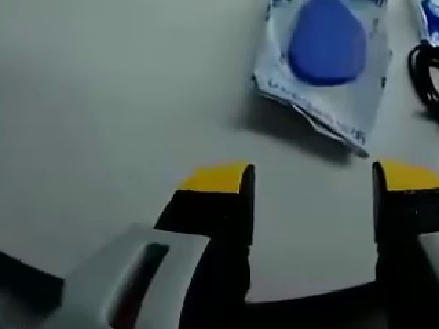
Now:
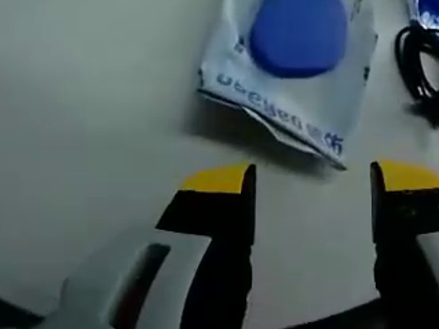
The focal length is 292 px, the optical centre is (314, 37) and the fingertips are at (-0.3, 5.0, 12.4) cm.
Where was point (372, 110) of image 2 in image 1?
[388, 112]
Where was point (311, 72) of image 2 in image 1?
[338, 81]
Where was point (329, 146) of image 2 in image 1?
[355, 138]
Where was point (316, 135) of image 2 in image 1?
[344, 129]
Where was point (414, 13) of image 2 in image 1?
[424, 33]
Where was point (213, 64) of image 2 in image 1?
[263, 72]
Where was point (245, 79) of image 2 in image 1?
[288, 84]
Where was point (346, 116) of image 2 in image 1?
[367, 115]
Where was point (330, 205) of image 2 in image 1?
[350, 190]
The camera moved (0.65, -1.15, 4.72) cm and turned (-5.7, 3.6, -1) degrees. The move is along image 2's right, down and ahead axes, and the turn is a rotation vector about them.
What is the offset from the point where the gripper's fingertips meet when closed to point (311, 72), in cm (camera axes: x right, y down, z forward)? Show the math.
In image 1: (338, 81)
Lens distortion: small
Without the rotation = (338, 81) rotated by (5.7, -3.6, 1) degrees = (319, 52)
Parallax in y = 52 - 72 = -20 px
Pixels from centre = 52 - 37 = 15 px
Depth = (focal length × move down - pixels from centre × move ahead) / parallax = (292 × (-1.15) - 15 × 4.72) / (-20) = (-335.8 - 70.8) / (-20) = -406.6 / (-20) = 20.3 cm
Right of the camera = (x - centre x) × depth / focal length = (311 - 314) × 20.3 / 292 = -0.2 cm
Down from the camera = (y - centre y) × depth / focal length = (72 - 37) × 20.3 / 292 = 2.4 cm
Offset = (right, down, depth) - fingertips = (-0.2, 2.4, 20.3) - (-0.3, 5.0, 12.4) = (0.1, -2.6, 7.9) cm
Would the fingertips close on that exact spot? no
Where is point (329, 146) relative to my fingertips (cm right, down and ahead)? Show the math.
In image 1: (355, 138)
Lens distortion: small
Without the rotation = (355, 138) rotated by (5.7, -3.6, 1) degrees = (334, 106)
Parallax in y = 106 - 146 = -40 px
Pixels from centre = 106 - 37 = 69 px
Depth = (focal length × move down - pixels from centre × move ahead) / parallax = (292 × (-1.15) - 69 × 4.72) / (-40) = (-335.8 - 325.68) / (-40) = -661.48 / (-40) = 16.5 cm
Right of the camera ≈ 0.9 cm
Down from the camera ≈ 6.5 cm
Offset = (right, down, depth) - fingertips = (0.9, 6.5, 16.5) - (-0.3, 5.0, 12.4) = (1.2, 1.5, 4.1) cm
Would the fingertips close on that exact spot? no
